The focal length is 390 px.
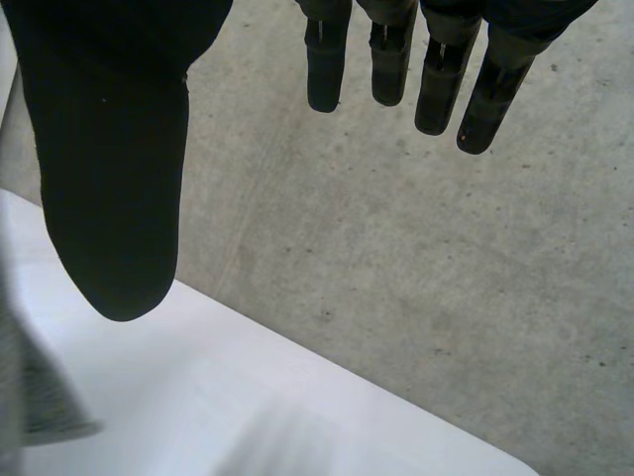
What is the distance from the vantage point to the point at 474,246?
64.4cm

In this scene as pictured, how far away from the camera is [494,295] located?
2.114 ft

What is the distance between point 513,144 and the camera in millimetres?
615

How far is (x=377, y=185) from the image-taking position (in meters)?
0.668

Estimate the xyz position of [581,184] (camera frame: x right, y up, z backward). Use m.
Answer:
(0.416, 0.077, -0.601)

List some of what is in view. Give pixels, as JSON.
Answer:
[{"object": "towel", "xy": [30, 398]}]

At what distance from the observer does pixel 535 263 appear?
24.64 inches

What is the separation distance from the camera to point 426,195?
65.2cm

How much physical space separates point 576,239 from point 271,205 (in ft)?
1.653

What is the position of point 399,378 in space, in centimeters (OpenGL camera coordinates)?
(15.3, -25.5, -69.3)

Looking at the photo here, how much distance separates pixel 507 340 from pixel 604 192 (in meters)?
0.276

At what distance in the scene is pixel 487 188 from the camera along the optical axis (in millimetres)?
630

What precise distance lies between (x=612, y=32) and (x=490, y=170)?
0.255 meters

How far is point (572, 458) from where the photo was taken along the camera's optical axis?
0.643 meters

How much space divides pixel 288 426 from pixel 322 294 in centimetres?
25.0
